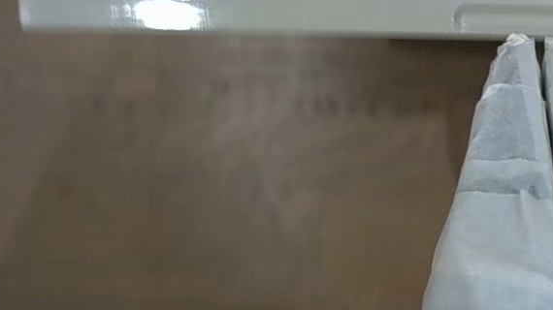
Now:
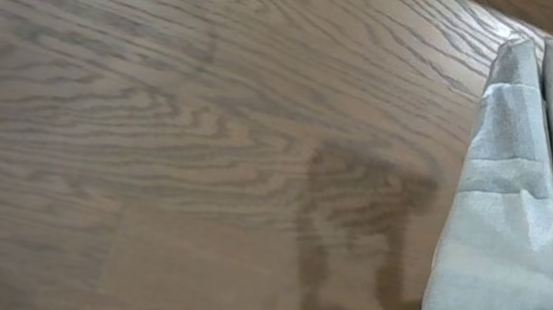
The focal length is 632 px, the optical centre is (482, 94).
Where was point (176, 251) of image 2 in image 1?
[371, 222]
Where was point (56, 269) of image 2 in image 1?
[291, 264]
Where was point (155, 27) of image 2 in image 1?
[302, 51]
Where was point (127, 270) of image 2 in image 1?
[341, 249]
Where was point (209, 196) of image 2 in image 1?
[381, 169]
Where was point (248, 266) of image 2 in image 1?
[430, 218]
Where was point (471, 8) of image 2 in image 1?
out of view
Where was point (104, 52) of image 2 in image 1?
[273, 83]
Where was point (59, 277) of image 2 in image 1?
[295, 270]
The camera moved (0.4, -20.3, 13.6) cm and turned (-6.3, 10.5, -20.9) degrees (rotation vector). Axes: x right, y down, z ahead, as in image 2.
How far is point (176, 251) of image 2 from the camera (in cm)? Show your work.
In image 1: (371, 222)
Lens distortion: small
Without the rotation = (371, 222) rotated by (6.3, -10.5, 20.9) degrees = (223, 86)
Shift in y = 86 - 251 = -165 px
Pixels from centre = 86 - 94 = -8 px
Depth = (focal length · move down - pixels from centre · move ahead) / shift = (632 · (-20.3) - (-8) · 13.6) / (-165) = (-12829.6 - (-108.8)) / (-165) = -12720.8 / (-165) = 77.1 cm
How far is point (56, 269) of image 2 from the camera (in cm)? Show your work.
In image 1: (291, 264)
Lens distortion: too large to triangulate
Depth by eye ≈ 74.7 cm
